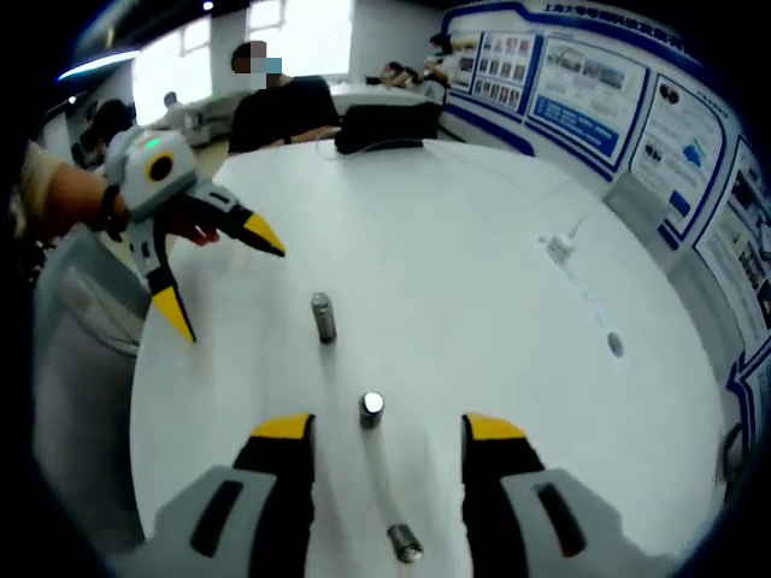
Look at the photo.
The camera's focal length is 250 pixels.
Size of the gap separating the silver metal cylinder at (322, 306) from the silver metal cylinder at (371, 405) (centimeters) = 6.7
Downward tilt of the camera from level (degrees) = 50
